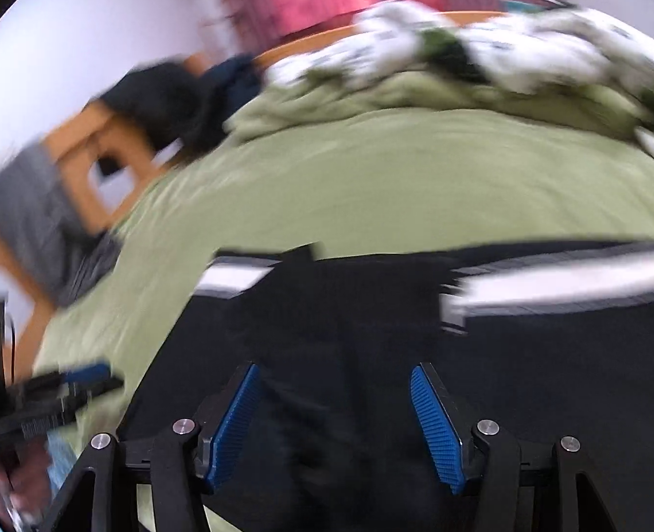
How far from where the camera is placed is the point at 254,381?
114mm

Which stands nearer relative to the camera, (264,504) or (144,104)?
(264,504)

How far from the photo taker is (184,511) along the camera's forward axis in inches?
1.81

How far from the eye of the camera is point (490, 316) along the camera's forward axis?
0.20 m

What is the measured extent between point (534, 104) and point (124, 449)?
0.76 meters

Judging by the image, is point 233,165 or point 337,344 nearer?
point 337,344

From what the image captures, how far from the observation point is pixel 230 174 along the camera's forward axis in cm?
68.2

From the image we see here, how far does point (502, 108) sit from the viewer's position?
0.52m

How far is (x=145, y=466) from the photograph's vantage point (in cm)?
6.2

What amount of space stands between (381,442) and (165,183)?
0.97 m

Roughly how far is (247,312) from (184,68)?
101.8 cm

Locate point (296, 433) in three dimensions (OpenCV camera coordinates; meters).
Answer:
(-0.022, 0.114, 0.182)

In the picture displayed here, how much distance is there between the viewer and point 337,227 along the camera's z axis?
1.222ft

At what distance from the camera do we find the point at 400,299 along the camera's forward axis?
238mm

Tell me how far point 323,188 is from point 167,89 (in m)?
0.77

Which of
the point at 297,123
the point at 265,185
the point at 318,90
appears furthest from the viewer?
the point at 297,123

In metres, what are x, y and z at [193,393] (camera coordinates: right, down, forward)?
(-0.123, 0.113, 0.236)

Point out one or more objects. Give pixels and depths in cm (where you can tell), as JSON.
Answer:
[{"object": "pants", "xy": [379, 339], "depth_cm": 22.1}, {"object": "grey garment", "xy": [43, 218]}]
